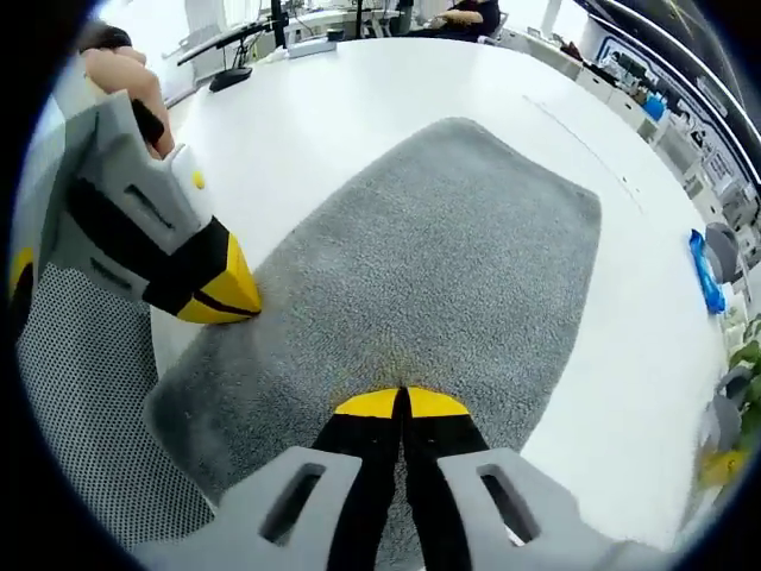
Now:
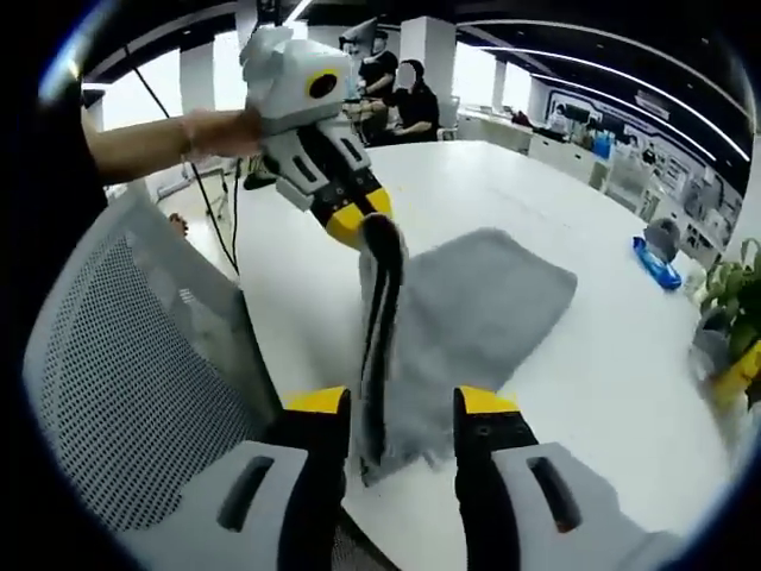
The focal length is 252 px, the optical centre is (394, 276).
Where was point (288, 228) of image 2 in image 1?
[227, 137]
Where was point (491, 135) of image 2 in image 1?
[536, 56]
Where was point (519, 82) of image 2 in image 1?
[573, 17]
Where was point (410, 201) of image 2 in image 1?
[411, 95]
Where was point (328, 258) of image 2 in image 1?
[252, 181]
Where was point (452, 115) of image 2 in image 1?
[494, 27]
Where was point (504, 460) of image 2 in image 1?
on the gripper
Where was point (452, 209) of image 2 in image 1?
[472, 113]
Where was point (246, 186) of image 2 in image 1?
[213, 88]
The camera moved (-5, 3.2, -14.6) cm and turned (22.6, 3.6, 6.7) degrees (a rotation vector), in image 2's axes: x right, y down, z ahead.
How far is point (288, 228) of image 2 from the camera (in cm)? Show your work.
Match in image 1: (227, 137)
Lens distortion: too large to triangulate
Depth by eye ≈ 39.3 cm
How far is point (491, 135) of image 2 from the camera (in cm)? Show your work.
Match in image 1: (536, 56)
Lens distortion: too large to triangulate
Depth by eye ≈ 264.3 cm
